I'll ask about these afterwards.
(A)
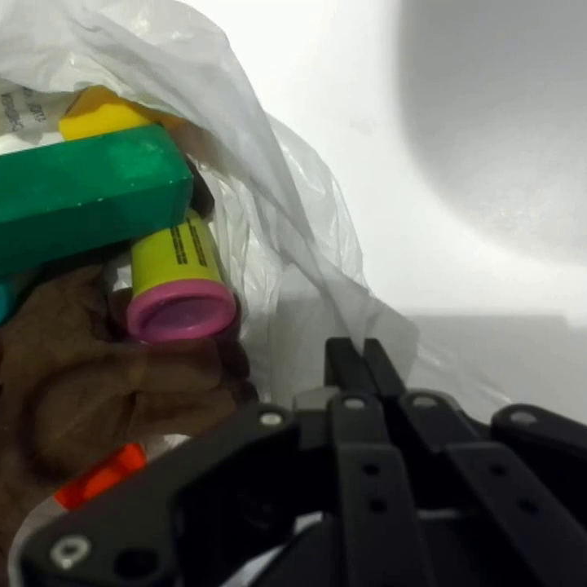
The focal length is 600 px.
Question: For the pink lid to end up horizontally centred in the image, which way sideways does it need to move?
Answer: right

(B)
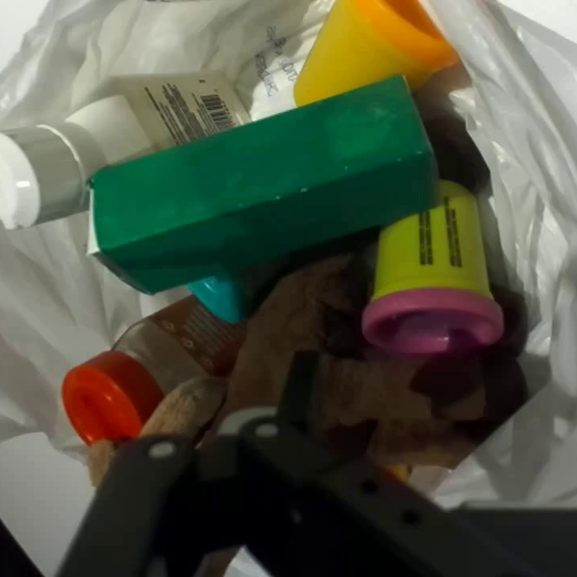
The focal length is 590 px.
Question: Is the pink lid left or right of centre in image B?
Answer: right

